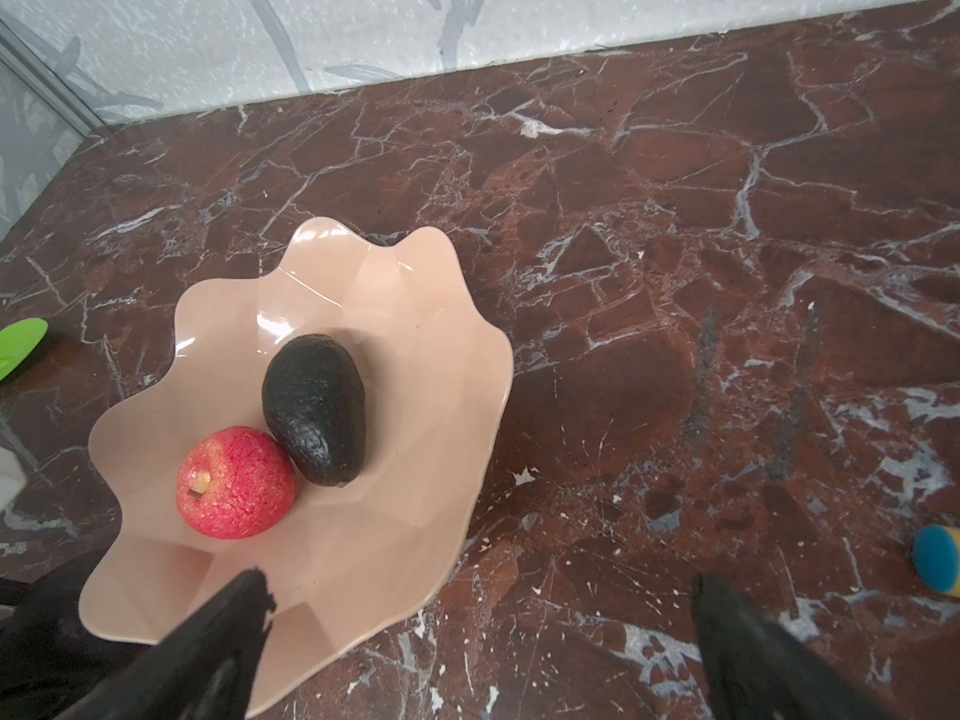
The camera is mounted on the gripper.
Considering only horizontal position, should the avocado be moved right or left to be centred in the frame? Right
On screen, is the avocado positioned down or up compared with the fruit bowl at [356, 558]? Up
Tell me: which way should the gripper move sideways to line up with the fruit bowl at [356, 558], left or right? Left
Keeping the gripper fixed, does the red apple need to slide rightward to come in line with it? Yes
